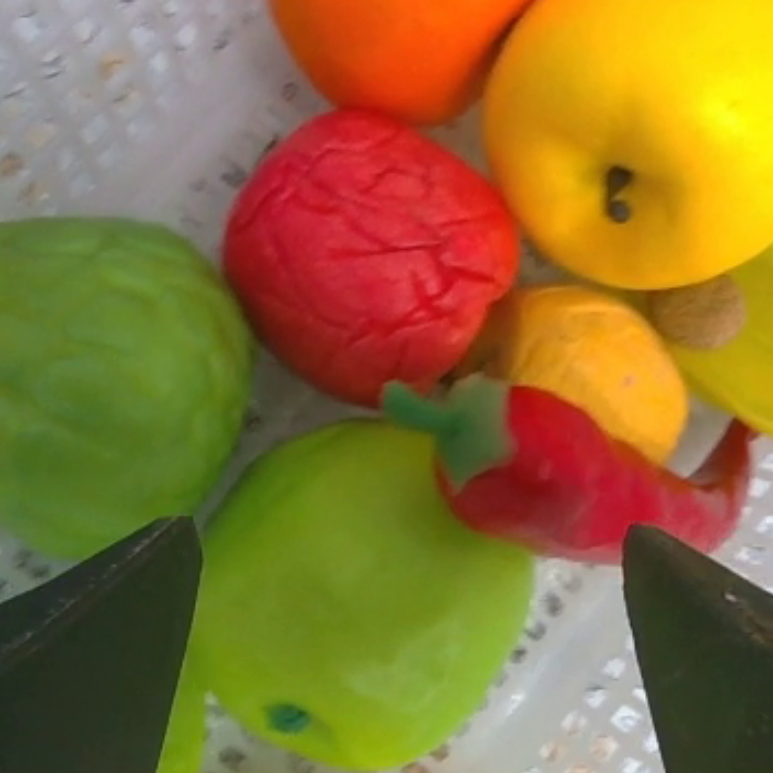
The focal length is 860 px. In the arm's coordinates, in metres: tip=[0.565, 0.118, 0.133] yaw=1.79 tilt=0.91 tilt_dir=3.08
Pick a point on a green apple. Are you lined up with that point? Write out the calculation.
Green apple: pixel (356, 624)
Going straight down, the gripper lands at: (362, 526)
Offset right in the image ≈ -0.002 m
Offset up in the image ≈ -0.020 m
Image right, in the arm's axes = (cos(yaw), sin(yaw)) = (cos(1.79), sin(1.79)) = (-0.217, 0.976)
Image up, in the arm's axes = (-sin(yaw), cos(yaw)) = (-0.976, -0.217)
Move = offset right × image right + offset up × image up = -0.002 × (-0.217, 0.976) + (-0.020) × (-0.976, -0.217) = (0.020, 0.002) m
New position = tip + move = (0.565, 0.118) + (0.020, 0.002) = (0.585, 0.120) m
Distance to move = √(0.020² + 0.002²) = 0.02010 m
Lined up (within 0.02 m)? 0.02010 ≥ 0.02, so no
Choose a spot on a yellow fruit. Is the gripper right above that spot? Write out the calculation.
Yellow fruit: pixel (664, 108)
Going straight down, the gripper lands at: (362, 526)
Offset right in the image ≈ 0.052 m
Offset up in the image ≈ 0.083 m
Image right, in the arm's axes = (cos(yaw), sin(yaw)) = (cos(1.79), sin(1.79)) = (-0.217, 0.976)
Image up, in the arm's axes = (-sin(yaw), cos(yaw)) = (-0.976, -0.217)
Move = offset right × image right + offset up × image up = 0.052 × (-0.217, 0.976) + 0.083 × (-0.976, -0.217) = (-0.092, 0.033) m
New position = tip + move = (0.565, 0.118) + (-0.092, 0.033) = (0.473, 0.151) m
Distance to move = √((-0.092)² + 0.033²) = 0.098 m
Lined up (within 0.02 m)? 0.098 ≥ 0.02, so no
